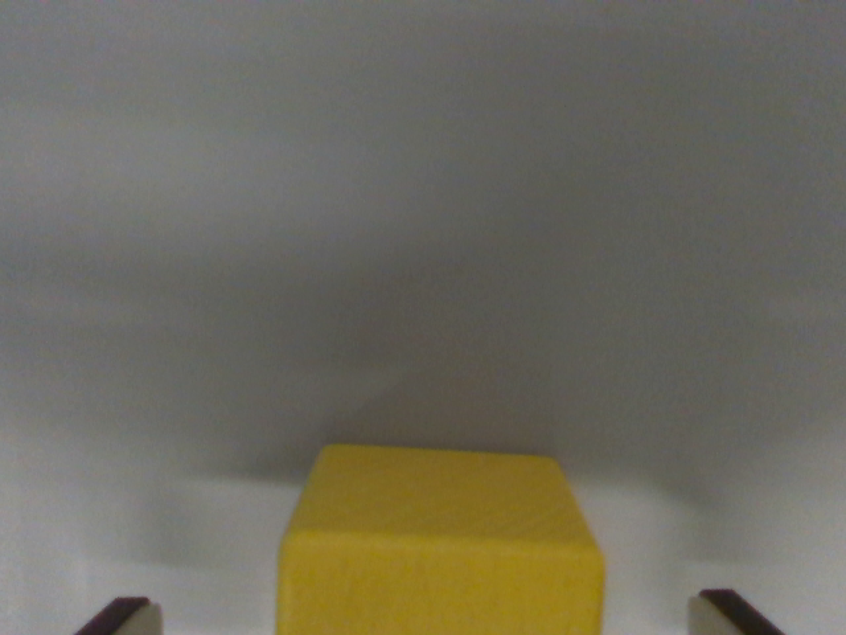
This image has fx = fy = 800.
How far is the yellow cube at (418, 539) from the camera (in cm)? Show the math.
True size ≈ 4.2 cm
Edges: (283, 539), (594, 539)
Size in pixels = 594 − 283 = 311 px
Distance from the camera = focal length × true size ÷ size in pixels = 800 × 4.2 ÷ 311 = 10.8 cm
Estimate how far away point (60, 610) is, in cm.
15.1
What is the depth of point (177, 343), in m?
0.145
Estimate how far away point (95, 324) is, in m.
0.144
